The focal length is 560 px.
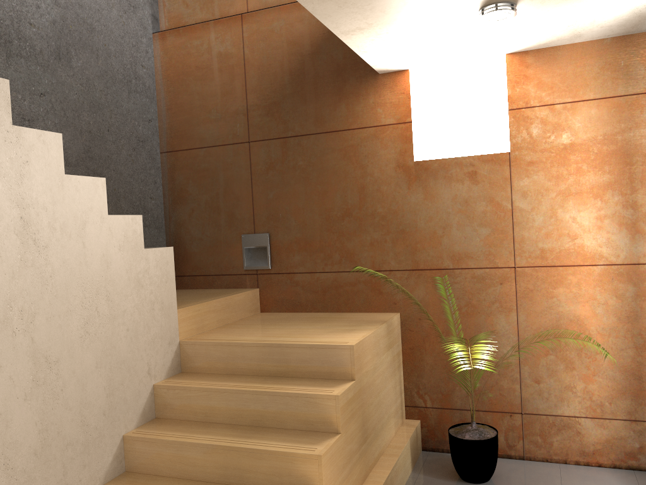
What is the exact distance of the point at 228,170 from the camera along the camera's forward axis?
13.7ft

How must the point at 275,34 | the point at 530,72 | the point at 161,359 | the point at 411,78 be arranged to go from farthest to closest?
the point at 275,34 → the point at 411,78 → the point at 530,72 → the point at 161,359

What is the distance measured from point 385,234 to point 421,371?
94cm

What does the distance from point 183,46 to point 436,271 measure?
254 centimetres

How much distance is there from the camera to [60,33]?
3.51 metres

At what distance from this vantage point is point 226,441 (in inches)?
102

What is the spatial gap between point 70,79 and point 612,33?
10.7 feet

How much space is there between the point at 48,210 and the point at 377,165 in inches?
82.6

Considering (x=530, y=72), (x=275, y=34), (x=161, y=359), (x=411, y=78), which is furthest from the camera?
(x=275, y=34)

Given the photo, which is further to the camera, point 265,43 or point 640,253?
point 265,43

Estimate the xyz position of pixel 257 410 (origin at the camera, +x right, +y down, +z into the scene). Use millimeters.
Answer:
(-321, 827, 2753)

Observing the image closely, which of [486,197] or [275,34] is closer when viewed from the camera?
[486,197]

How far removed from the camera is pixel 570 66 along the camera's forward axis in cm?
331

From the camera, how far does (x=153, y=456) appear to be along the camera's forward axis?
8.81 ft

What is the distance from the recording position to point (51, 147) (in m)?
2.42

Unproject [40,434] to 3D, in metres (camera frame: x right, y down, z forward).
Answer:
(-1.16, 0.79, 2.30)

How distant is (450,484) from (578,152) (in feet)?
6.84

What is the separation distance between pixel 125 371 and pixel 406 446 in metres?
1.69

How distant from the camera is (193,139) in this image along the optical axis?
427 centimetres

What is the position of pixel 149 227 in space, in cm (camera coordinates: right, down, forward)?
(-131, -11, 424)

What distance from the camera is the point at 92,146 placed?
3724 millimetres

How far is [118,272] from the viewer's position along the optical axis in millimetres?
2771

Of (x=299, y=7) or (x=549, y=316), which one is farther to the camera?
(x=299, y=7)
